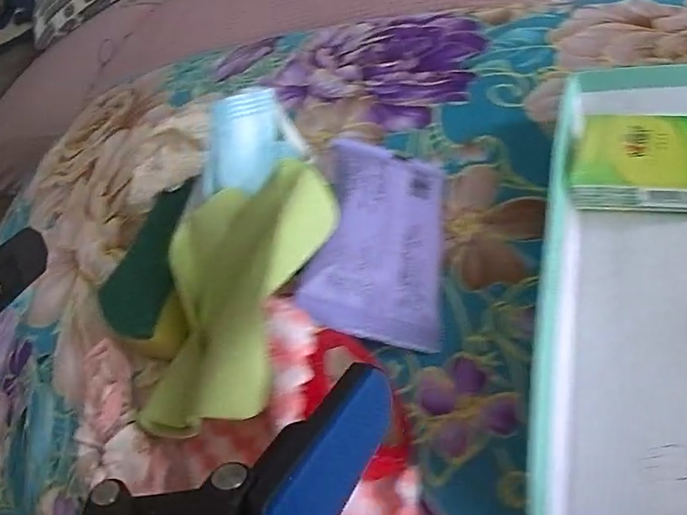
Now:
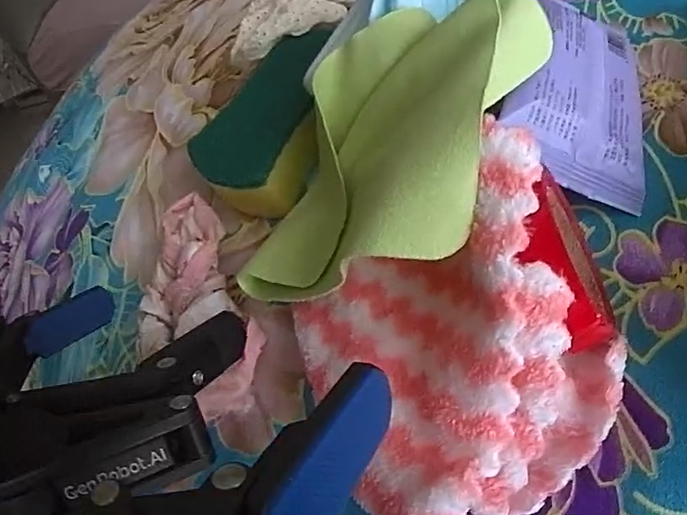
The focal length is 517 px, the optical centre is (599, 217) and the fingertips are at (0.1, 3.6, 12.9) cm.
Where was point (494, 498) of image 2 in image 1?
out of view
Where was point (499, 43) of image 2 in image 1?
[279, 233]
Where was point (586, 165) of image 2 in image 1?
[381, 316]
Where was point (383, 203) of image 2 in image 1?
[208, 374]
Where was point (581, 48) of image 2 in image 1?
[380, 201]
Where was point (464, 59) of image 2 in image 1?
[259, 245]
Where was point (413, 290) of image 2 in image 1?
[256, 430]
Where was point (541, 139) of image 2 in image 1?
[331, 303]
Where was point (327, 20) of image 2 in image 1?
[195, 174]
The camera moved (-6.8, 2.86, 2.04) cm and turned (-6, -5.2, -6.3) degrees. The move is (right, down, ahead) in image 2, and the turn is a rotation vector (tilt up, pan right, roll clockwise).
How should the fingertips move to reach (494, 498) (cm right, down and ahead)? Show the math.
In image 1: out of view, so can't triangulate
Estimated depth ≈ 12.2 cm
Right of the camera ≈ -2.8 cm
Down from the camera ≈ 7.6 cm
From the fingertips = (right, down, depth) − fingertips = (-2.8, 7.6, 12.2) − (0.1, 3.6, 12.9) = (-2.9, 4.0, -0.7) cm
Between the fingers? no
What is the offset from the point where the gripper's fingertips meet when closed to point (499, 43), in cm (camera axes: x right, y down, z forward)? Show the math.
In image 1: (279, 233)
Lens distortion: too large to triangulate
Estimated depth ≈ 15.4 cm
Right of the camera ≈ -3.1 cm
Down from the camera ≈ -5.5 cm
From the fingertips = (right, down, depth) − fingertips = (-3.1, -5.5, 15.4) − (0.1, 3.6, 12.9) = (-3.2, -9.1, 2.5) cm
Between the fingers? no
